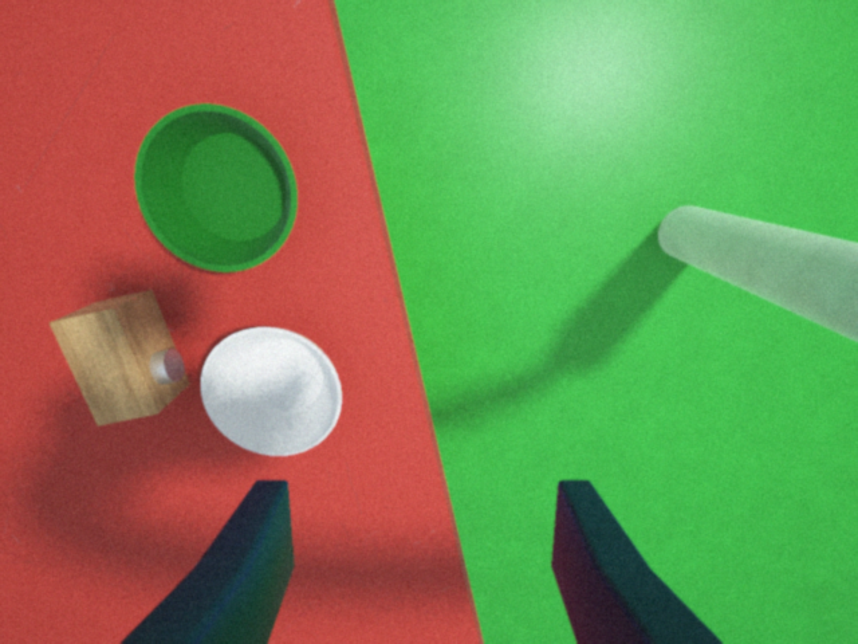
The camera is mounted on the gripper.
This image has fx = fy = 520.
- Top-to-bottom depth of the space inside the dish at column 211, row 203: 2.4 centimeters
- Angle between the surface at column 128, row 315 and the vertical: 0°
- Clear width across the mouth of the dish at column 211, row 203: 7.6 centimeters
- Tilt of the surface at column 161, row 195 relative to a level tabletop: 68°
